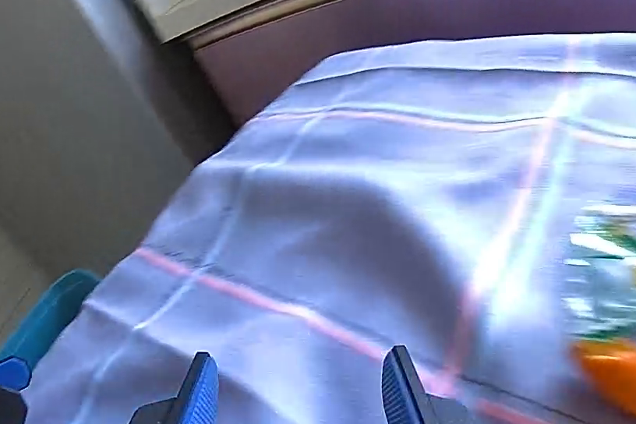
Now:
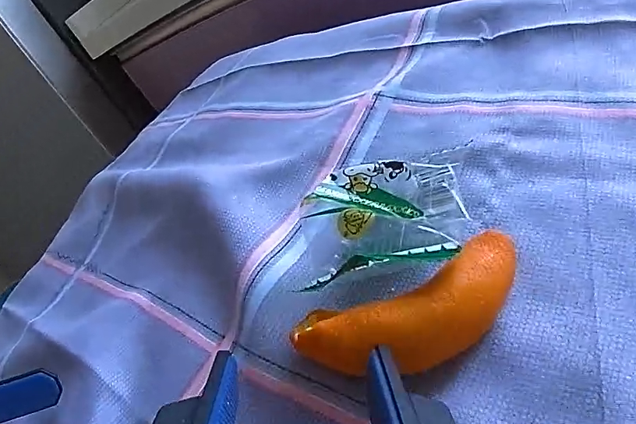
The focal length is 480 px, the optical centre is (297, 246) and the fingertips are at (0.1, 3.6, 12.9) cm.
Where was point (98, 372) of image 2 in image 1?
[265, 399]
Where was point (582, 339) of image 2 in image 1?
out of view
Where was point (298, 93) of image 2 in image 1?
[458, 103]
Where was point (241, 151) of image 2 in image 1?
[409, 159]
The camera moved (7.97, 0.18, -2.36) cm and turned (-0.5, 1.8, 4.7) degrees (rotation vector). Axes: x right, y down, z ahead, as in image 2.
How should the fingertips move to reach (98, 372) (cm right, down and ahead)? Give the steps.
In image 1: (265, 399)
Lens distortion: too large to triangulate
Depth ≈ 20.0 cm
Right of the camera ≈ -9.1 cm
Down from the camera ≈ 5.8 cm
Offset = (right, down, depth) - fingertips = (-9.1, 5.8, 20.0) - (0.1, 3.6, 12.9) = (-9.2, 2.2, 7.1) cm
Between the fingers? no
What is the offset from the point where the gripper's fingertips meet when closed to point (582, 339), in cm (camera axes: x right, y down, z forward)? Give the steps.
In image 1: out of view, so can't triangulate
Depth ≈ 11.5 cm
Right of the camera ≈ 8.0 cm
Down from the camera ≈ 2.6 cm
Offset = (right, down, depth) - fingertips = (8.0, 2.6, 11.5) - (0.1, 3.6, 12.9) = (7.9, -1.0, -1.4) cm
Between the fingers? no
